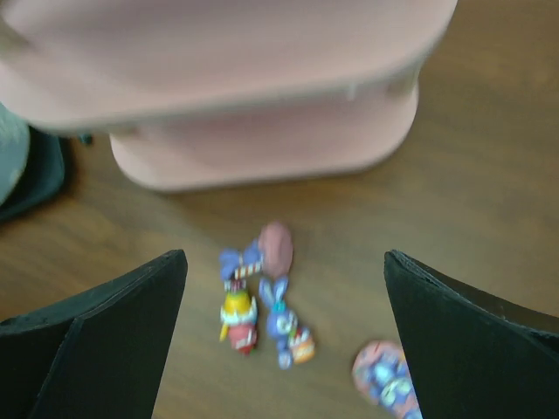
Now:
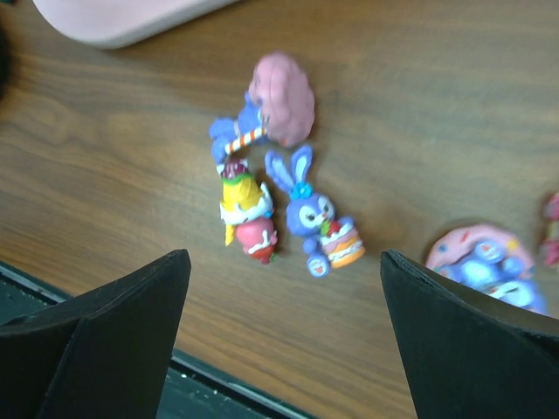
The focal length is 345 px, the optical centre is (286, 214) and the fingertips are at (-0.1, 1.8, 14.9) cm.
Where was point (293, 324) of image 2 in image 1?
[260, 407]
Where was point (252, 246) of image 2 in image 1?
[239, 341]
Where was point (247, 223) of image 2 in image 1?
[239, 325]
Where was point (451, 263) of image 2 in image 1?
[368, 364]
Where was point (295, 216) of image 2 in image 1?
[273, 323]
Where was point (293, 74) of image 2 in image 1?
[284, 237]
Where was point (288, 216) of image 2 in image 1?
[268, 323]
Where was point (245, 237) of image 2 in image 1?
[235, 335]
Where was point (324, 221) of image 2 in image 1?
[292, 328]
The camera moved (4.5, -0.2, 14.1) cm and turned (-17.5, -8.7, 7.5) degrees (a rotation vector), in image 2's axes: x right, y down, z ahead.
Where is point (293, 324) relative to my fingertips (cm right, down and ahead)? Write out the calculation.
In image 1: (260, 407)
Lens distortion: small
Corrected for the turn = (260, 407) rotated by (17.5, 8.7, -7.5) degrees = (329, 285)
Disparity in y = 285 - 324 = -39 px
Pixels from centre = 285 - 214 = 71 px
Depth = (focal length · move down - pixels from centre · move ahead) / disparity = (345 · (-0.2) - 71 · 14.1) / (-39) = (-69 - 1001.1) / (-39) = -1070.1 / (-39) = 27.4 cm
Right of the camera = (x - centre x) · depth / focal length = (293 - 286) · 27.4 / 345 = 0.6 cm
Down from the camera = (y - centre y) · depth / focal length = (324 - 214) · 27.4 / 345 = 8.7 cm
Offset = (right, down, depth) - fingertips = (0.6, 8.7, 27.4) - (-0.1, 1.8, 14.9) = (0.7, 6.9, 12.5) cm
Between the fingers? no
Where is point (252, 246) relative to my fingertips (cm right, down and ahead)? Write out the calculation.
In image 1: (239, 341)
Lens distortion: small
Corrected for the turn = (239, 341) rotated by (17.5, 8.7, -7.5) degrees = (302, 231)
Disparity in x = 302 - 252 = 50 px
Pixels from centre = 302 - 286 = 16 px
Depth = (focal length · move right - pixels from centre · move ahead) / disparity = (345 · 4.5 - 16 · 14.1) / 50 = (1552.5 - 225.6) / 50 = 1326.9 / 50 = 26.5 cm
Right of the camera = (x - centre x) · depth / focal length = (252 - 286) · 26.5 / 345 = -2.6 cm
Down from the camera = (y - centre y) · depth / focal length = (246 - 214) · 26.5 / 345 = 2.5 cm
Offset = (right, down, depth) - fingertips = (-2.6, 2.5, 26.5) - (-0.1, 1.8, 14.9) = (-2.5, 0.7, 11.6) cm
Between the fingers? no
